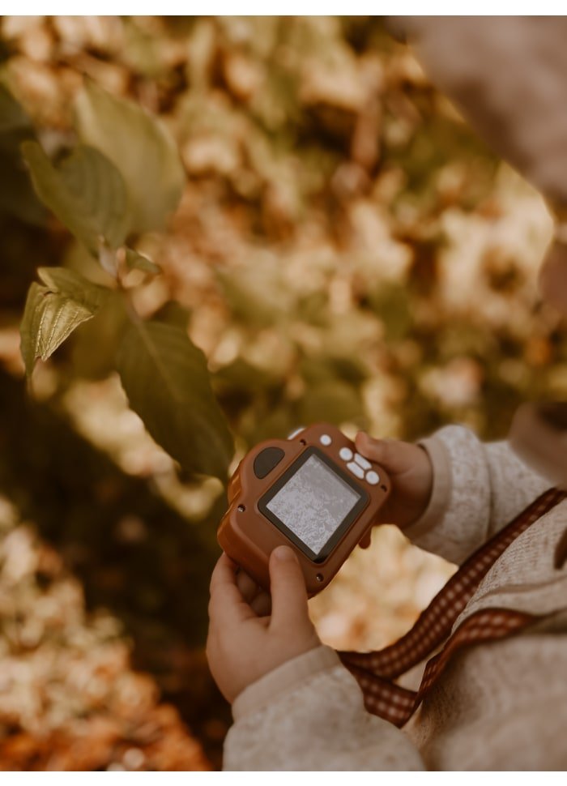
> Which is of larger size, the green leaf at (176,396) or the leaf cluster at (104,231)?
The leaf cluster, by longest dimension.
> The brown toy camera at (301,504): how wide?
Somewhere near 8.2 cm.
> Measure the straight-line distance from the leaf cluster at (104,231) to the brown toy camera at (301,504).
Approximately 17.4 cm.
